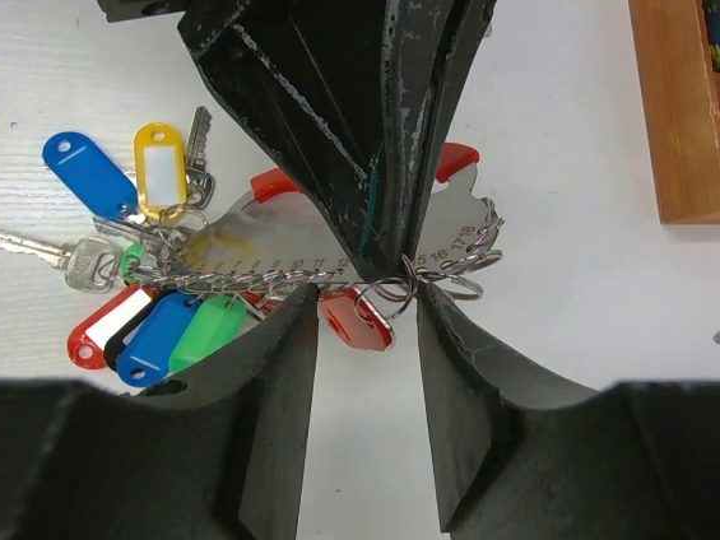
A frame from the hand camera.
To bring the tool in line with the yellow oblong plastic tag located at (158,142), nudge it left.
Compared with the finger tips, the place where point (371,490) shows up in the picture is lower.
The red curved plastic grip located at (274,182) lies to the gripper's left.
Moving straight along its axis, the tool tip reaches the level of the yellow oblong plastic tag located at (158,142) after 4 inches.
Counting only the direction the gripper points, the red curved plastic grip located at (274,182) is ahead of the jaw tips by 3 inches.
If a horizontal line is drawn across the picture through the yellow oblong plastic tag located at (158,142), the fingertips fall below it.
